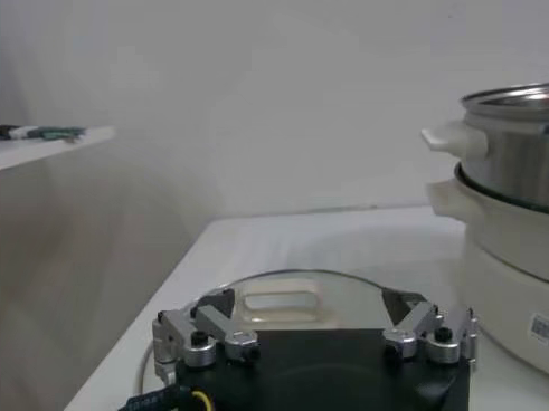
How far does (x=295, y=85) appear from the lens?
65.3 centimetres

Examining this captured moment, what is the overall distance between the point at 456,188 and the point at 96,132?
1.688 feet

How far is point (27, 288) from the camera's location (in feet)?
2.907

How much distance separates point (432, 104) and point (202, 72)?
0.411m

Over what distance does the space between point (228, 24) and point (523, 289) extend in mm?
587

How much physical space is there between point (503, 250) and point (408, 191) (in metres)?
0.406

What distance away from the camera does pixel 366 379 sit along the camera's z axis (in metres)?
0.139

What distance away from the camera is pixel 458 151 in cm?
30.7

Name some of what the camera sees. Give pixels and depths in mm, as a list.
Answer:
- cover (287,294): 343 mm

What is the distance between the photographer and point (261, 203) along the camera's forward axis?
0.737 meters

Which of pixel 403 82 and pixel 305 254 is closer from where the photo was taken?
pixel 305 254

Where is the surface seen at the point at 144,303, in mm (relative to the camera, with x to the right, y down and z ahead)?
(-298, 226, 857)

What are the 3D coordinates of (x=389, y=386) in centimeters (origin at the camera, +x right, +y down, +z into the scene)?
(4.3, 6.8, 13.4)

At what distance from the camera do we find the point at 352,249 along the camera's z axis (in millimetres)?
557

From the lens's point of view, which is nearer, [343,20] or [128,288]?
[343,20]

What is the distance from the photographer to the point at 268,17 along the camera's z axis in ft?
2.040

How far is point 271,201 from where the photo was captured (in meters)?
0.734

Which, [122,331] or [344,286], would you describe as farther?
[122,331]
